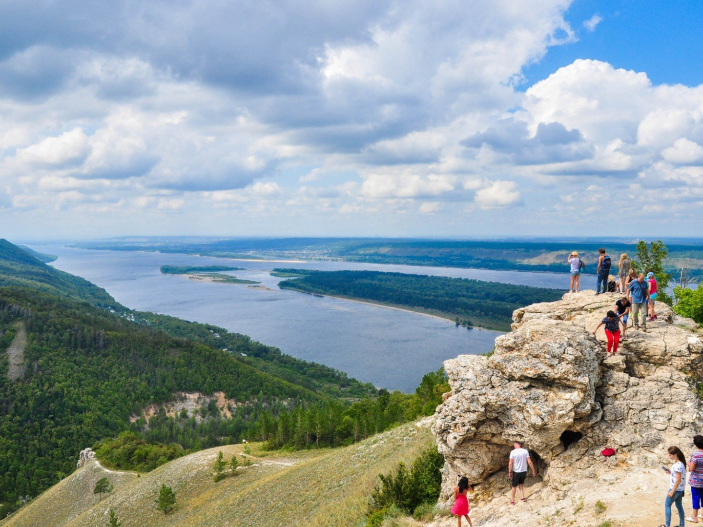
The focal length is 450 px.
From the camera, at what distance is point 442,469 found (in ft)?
57.4

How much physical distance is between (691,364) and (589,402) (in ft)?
17.2

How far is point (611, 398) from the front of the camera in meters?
16.3

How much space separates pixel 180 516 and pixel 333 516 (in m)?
16.5

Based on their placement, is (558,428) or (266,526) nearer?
(558,428)

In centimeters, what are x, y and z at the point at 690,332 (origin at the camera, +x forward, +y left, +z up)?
(1955, -1337, -276)

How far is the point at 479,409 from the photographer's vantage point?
15397 millimetres

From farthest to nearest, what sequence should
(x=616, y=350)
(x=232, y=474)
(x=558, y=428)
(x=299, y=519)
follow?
1. (x=232, y=474)
2. (x=299, y=519)
3. (x=616, y=350)
4. (x=558, y=428)

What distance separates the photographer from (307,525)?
20.2 metres

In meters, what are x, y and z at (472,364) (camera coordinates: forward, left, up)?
(16.71, -4.23, -3.61)

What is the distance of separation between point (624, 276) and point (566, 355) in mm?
11057

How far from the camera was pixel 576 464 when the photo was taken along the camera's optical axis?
1503 cm

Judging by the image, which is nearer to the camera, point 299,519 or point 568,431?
point 568,431

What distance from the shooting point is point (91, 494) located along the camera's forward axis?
49700 mm

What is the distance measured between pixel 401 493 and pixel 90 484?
168ft

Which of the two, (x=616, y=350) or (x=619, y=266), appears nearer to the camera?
(x=616, y=350)

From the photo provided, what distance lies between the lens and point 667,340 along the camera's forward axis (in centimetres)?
1868

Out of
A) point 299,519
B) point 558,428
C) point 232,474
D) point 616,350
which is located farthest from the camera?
point 232,474

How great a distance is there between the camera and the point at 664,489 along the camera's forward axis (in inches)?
514

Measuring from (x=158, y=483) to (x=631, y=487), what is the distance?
125ft

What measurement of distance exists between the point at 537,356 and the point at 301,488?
17.4 meters

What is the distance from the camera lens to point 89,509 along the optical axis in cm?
4120

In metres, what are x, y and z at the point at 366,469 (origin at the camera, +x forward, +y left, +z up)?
(24.83, -0.70, -11.23)
